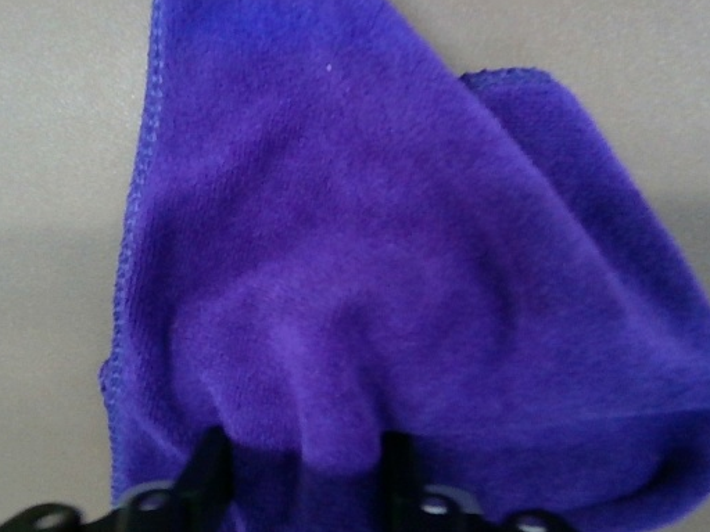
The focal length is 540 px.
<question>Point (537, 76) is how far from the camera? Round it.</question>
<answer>13 centimeters</answer>
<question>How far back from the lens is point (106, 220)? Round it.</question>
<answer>16 centimeters</answer>
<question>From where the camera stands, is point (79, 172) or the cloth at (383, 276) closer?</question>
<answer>The cloth at (383, 276)</answer>
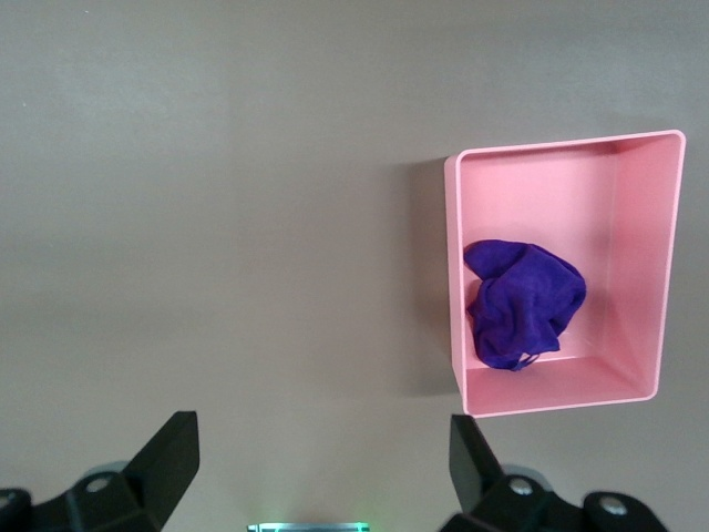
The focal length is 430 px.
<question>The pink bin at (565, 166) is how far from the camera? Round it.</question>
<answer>55 centimeters</answer>
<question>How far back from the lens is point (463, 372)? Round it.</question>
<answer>52 centimeters</answer>
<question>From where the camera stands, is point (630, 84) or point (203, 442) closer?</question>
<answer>Point (630, 84)</answer>
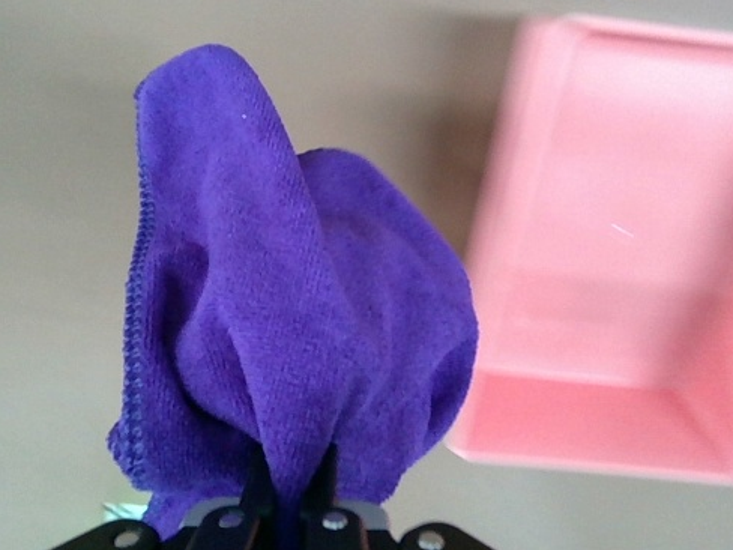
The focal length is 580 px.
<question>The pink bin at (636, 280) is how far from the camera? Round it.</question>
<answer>49 centimeters</answer>
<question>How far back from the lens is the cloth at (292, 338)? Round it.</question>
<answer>13 centimeters</answer>
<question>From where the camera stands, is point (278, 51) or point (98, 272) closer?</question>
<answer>Point (278, 51)</answer>
